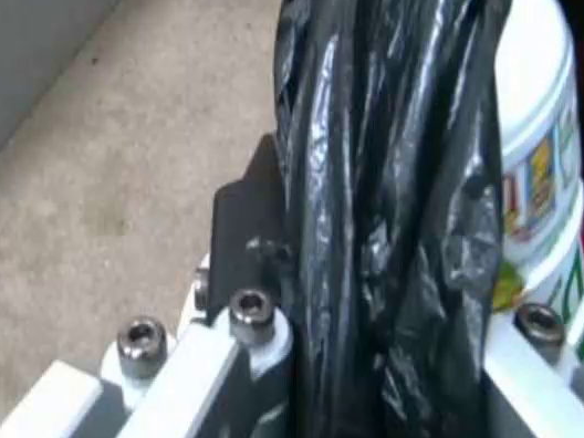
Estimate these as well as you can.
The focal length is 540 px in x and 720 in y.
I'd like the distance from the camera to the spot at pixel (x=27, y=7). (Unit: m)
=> Looking through the camera, the spot at pixel (x=27, y=7) is about 0.613 m away.
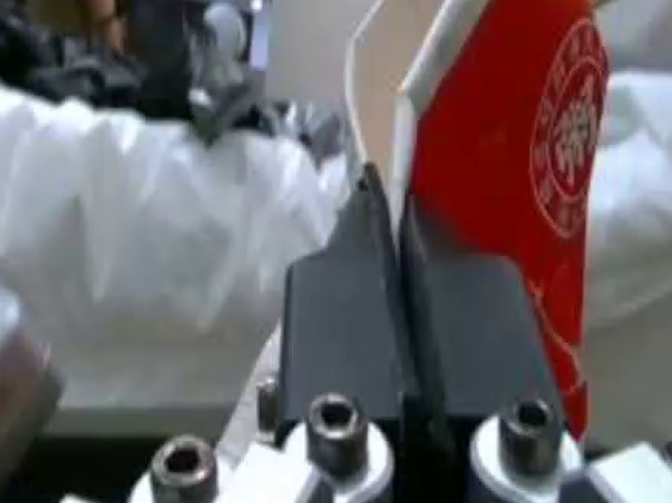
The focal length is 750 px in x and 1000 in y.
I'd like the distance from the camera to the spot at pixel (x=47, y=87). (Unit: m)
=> Looking through the camera, the spot at pixel (x=47, y=87) is about 0.832 m away.
